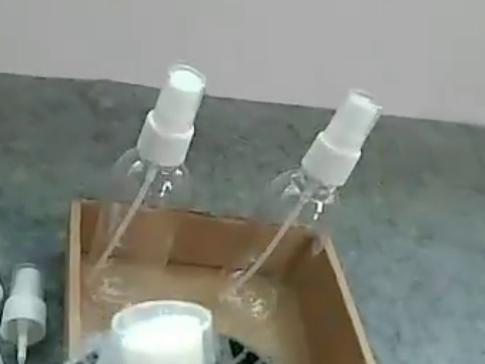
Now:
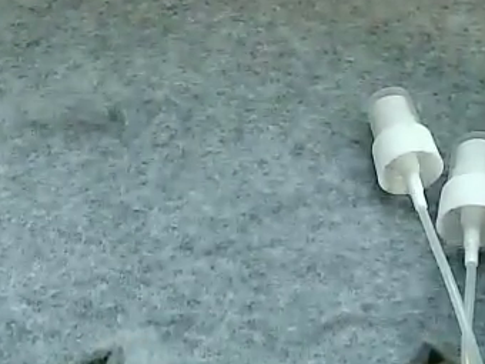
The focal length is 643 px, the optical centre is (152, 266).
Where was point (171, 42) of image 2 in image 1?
out of view
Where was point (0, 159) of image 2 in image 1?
out of view
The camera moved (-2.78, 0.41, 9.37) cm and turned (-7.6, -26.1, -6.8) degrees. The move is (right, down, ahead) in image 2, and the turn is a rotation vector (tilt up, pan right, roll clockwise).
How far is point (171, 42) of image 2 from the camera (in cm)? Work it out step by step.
Same point in image 1: out of view, so can't triangulate
Depth ≈ 29.9 cm
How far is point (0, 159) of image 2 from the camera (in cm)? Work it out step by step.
Same point in image 1: out of view, so can't triangulate
Depth ≈ 26.5 cm
